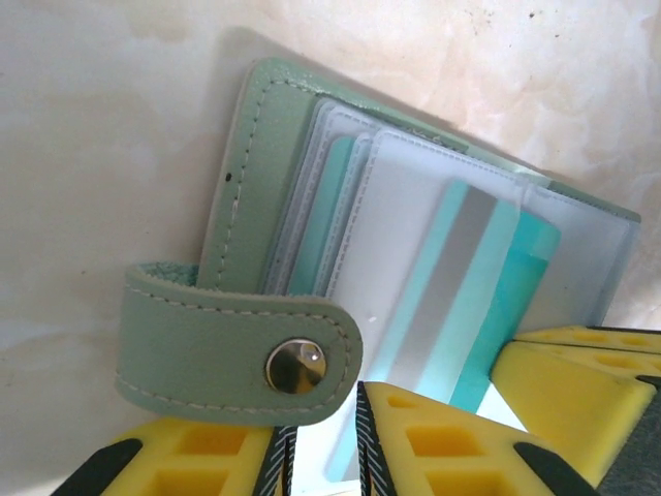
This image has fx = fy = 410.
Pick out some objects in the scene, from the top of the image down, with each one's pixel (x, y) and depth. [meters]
teal plastic card: [363, 144]; 0.087 m
teal plastic card: [309, 257]; 0.088 m
teal plastic card: [479, 266]; 0.115 m
green leather card wallet: [197, 342]; 0.064 m

